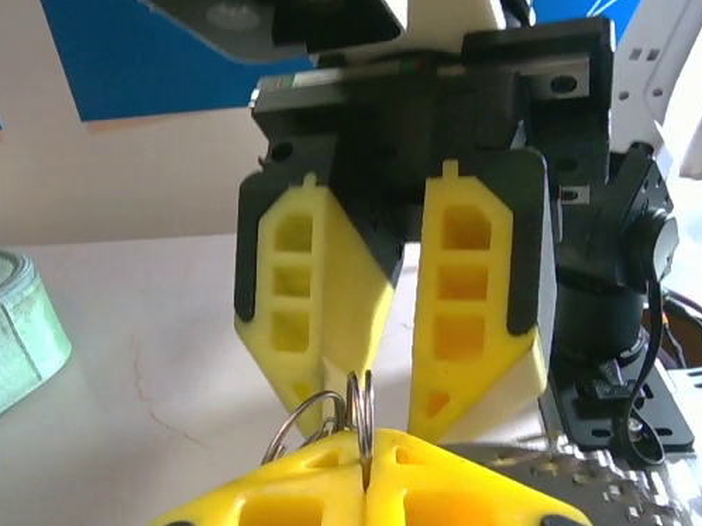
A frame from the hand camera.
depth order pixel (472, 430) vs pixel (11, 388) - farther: Pixel (11, 388)
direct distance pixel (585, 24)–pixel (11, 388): 45.2 cm
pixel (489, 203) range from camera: 11.6 cm
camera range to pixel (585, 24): 12.3 cm
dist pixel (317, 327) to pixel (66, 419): 35.4 cm
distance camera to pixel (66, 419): 40.4 cm
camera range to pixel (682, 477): 30.2 cm
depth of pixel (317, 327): 12.8 cm
